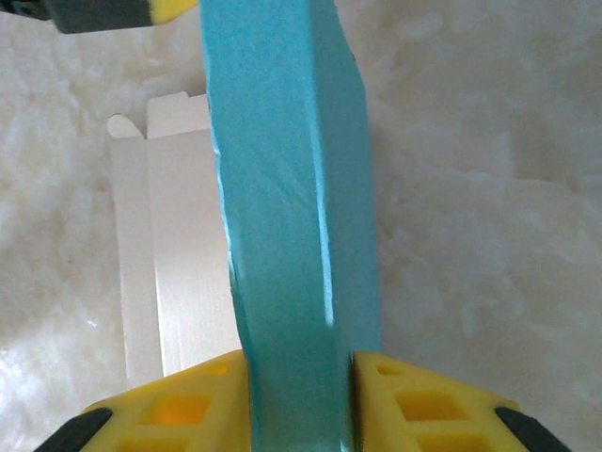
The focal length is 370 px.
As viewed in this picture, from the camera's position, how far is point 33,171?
323 mm

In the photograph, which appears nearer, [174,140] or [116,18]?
[116,18]

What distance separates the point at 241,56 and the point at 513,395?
209 millimetres

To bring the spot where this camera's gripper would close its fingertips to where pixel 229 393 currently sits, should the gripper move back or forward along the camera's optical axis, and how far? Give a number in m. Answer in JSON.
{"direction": "back", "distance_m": 0.024}

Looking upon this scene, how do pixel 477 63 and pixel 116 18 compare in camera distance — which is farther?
pixel 477 63

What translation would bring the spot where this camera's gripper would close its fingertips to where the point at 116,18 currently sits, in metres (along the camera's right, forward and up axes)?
(-0.059, 0.021, 0.102)

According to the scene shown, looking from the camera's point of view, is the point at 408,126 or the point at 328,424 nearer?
the point at 328,424

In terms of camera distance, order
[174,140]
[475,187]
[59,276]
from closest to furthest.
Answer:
[475,187] < [174,140] < [59,276]

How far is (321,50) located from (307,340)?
6.6 centimetres

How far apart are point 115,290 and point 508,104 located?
0.295m

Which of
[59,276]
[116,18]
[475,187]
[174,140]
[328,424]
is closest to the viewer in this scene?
[328,424]

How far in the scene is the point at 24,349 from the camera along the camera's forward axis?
31.1cm

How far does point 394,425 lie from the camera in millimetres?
59

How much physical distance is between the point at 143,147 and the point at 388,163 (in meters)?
0.187

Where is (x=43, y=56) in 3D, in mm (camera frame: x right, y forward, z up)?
(-232, 329, 156)

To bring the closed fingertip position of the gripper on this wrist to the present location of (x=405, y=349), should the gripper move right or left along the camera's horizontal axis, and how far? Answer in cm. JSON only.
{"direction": "right", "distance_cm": 6.0}

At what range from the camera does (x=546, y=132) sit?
0.644 ft

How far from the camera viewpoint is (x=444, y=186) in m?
0.211

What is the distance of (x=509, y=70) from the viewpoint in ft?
0.669

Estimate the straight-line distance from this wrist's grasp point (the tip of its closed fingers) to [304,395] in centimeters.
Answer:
1.5

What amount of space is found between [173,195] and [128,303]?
9.0cm

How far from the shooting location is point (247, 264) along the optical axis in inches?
3.26

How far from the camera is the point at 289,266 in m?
0.081

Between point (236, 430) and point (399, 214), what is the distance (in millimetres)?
172

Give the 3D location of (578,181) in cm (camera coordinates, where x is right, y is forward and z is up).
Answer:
(14.4, 19.0, 2.5)

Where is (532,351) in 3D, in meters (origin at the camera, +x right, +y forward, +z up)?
(0.121, 0.192, -0.064)

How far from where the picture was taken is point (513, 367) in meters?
0.194
